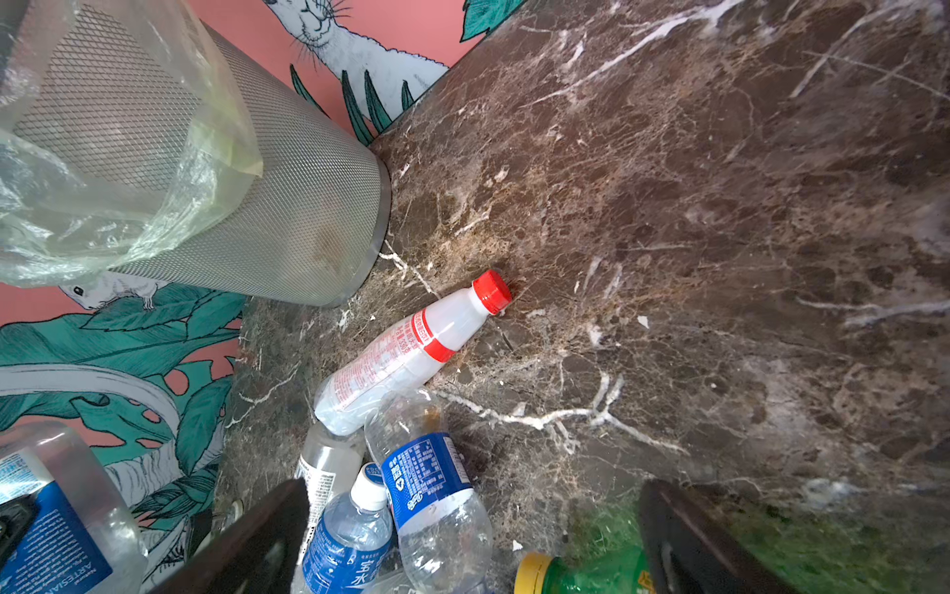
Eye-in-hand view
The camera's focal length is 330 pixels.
Do your fingertips sit left of the red cap at x=490, y=287? (Y/N)

Y.

How must the red cap at x=490, y=287 translate in the camera frame (left/right, up/down, forward/back) to arrive where the yellow cap at x=532, y=570 is?

Right: 0.019 m, down: 0.145 m, back: 0.073 m.

